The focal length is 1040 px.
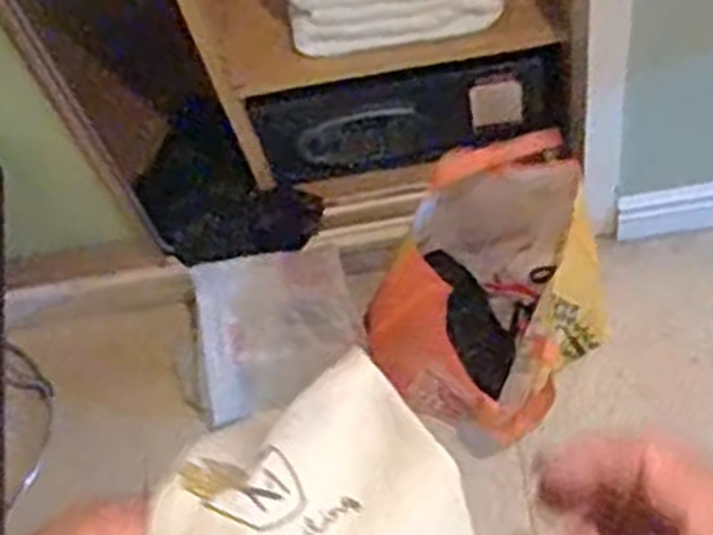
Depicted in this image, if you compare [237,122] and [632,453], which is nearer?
[632,453]

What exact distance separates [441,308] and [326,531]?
1.051 metres

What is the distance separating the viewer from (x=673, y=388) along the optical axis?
1497 millimetres

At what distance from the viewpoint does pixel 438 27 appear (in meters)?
1.374

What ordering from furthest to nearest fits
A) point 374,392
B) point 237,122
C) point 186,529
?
point 237,122
point 374,392
point 186,529

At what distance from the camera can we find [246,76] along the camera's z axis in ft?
4.667

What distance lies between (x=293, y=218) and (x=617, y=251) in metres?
0.490

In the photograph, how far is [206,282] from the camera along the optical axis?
4.848 ft

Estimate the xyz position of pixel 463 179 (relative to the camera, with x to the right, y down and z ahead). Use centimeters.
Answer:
(14.0, -11.6, 136.3)

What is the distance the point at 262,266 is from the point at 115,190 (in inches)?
9.42

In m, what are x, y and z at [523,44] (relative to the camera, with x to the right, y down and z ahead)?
(0.228, -0.304, 1.407)

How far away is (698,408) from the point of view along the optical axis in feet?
4.846

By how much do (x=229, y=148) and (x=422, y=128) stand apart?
28.4 cm

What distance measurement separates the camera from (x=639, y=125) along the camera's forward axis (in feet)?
4.490

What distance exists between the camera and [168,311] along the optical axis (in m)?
1.608

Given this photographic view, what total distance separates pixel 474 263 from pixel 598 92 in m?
0.327

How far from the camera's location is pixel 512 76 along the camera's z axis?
146.3cm

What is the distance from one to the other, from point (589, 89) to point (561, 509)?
0.990 m

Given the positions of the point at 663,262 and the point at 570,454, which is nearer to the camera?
the point at 570,454

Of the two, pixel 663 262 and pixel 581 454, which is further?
pixel 663 262

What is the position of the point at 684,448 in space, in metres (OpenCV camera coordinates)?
(0.459, 0.254, 1.448)

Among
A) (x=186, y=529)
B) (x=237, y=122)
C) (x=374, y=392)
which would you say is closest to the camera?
(x=186, y=529)

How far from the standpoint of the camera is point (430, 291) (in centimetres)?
137.2
